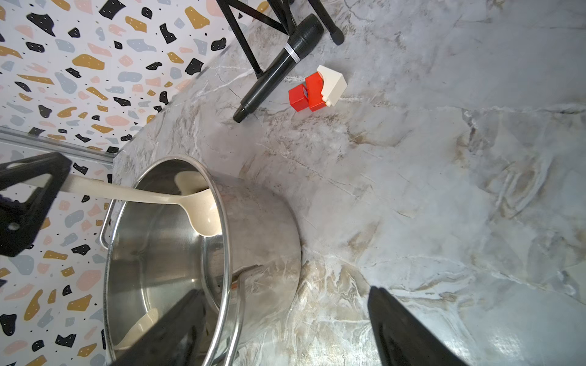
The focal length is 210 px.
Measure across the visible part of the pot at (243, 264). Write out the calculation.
Actual size ≈ 29.2 cm
Opposite edges: (107, 255), (300, 268)
Size in pixels = √((300 − 107)² + (268 − 255)²) = 193 px
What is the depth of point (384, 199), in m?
0.285
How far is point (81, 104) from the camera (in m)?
0.602
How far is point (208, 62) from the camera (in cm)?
60.2
